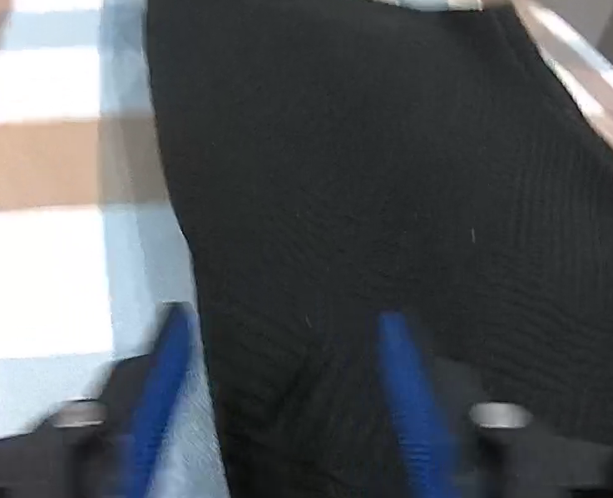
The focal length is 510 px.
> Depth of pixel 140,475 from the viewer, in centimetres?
Roughly 7.2 cm
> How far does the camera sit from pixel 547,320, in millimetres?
Roughly 210 mm
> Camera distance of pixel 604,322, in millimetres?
Roughly 215 mm
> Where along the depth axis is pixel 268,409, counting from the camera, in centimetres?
Roughly 16.0 cm
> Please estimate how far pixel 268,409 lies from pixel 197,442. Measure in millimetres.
Roughly 29 mm
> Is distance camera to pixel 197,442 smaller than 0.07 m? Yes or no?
No
